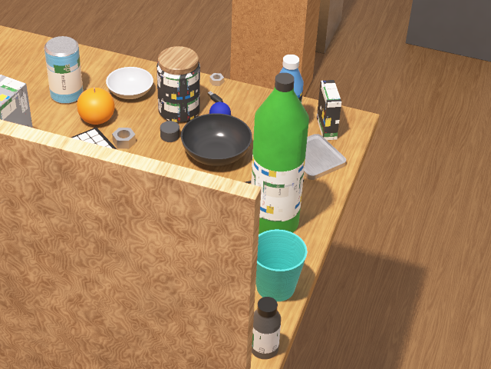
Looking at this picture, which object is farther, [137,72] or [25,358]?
[137,72]

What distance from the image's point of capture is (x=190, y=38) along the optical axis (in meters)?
3.507

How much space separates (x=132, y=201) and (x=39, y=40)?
1.177 metres

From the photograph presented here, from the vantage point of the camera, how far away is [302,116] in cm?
155.7

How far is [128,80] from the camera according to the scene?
6.601 feet

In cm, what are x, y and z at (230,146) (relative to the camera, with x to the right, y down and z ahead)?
(-2.9, -7.3, 187.4)

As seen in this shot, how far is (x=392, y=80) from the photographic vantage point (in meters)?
3.364

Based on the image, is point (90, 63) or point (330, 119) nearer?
point (330, 119)

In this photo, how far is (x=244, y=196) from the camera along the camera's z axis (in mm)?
977

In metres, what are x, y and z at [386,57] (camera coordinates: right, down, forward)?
(0.498, -0.449, 3.463)

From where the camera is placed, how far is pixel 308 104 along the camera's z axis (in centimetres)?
198.5

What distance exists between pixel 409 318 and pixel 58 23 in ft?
5.718

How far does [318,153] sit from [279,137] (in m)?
0.331

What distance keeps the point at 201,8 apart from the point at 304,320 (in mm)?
1515

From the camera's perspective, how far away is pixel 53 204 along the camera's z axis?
1.082 m

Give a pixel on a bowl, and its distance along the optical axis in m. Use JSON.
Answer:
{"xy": [216, 138], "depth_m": 1.888}

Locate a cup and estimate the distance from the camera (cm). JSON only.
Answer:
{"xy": [279, 257], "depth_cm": 162.1}

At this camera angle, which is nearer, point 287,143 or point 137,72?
point 287,143

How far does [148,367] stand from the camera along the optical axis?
1227 mm
